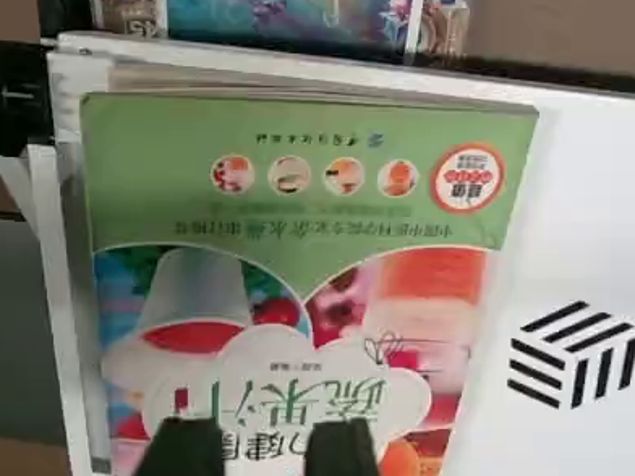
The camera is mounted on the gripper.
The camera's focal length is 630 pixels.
Input: Using depth, how far is the point at (154,248) from the point at (434,59)?
1) 44.0 cm
2) 20.0 cm
Output: 2) 20.0 cm
Input: In three-dimensional space, how far apart are the point at (98,199) and the point at (224,59)?
1) 7.7 cm
2) 12.2 cm
Output: 1) 7.7 cm
Input: How far into the scene is the point at (224,59), counting from the camera?
1) 5.3 cm
2) 56.3 cm
3) 11.7 cm
4) 25.6 cm
Output: 4) 25.6 cm
Input: I'm wondering how far the point at (614,267) is from the point at (138,188).
1) 10.2 cm
2) 21.1 cm
Output: 2) 21.1 cm
Input: From the camera, how far is the point at (614,267)?
1) 14.1 cm
2) 28.6 cm
3) 7.0 cm
Output: 2) 28.6 cm
Input: Quick one: depth of the point at (138,188)?
1) 23.2 cm
2) 11.0 cm
Output: 1) 23.2 cm
Input: Of the point at (52,172) and the point at (434,59), which one is farther from the camera?
1) the point at (52,172)
2) the point at (434,59)
Output: 2) the point at (434,59)
Input: Looking at this photo, what's the depth of the point at (98,199)?
1) 23.2 cm
2) 14.8 cm
Output: 1) 23.2 cm
